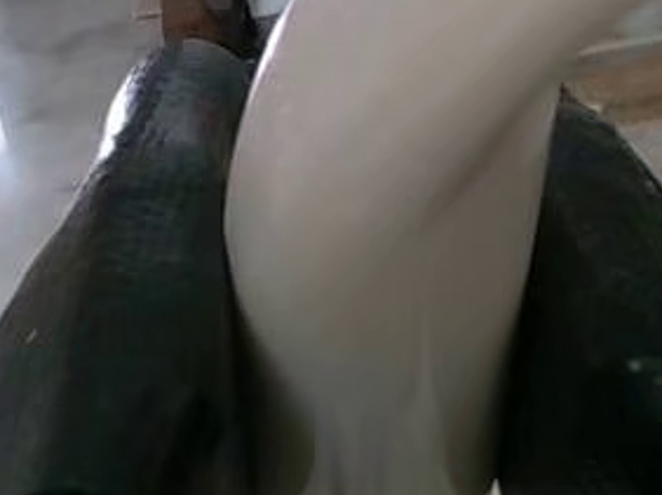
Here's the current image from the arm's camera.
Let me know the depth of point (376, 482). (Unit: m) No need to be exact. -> 0.07
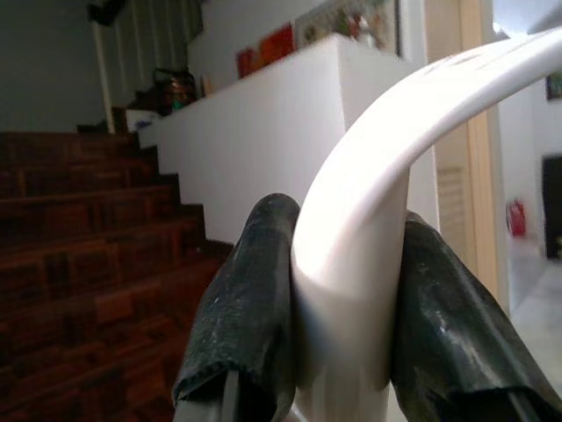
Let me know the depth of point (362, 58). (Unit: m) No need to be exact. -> 0.93
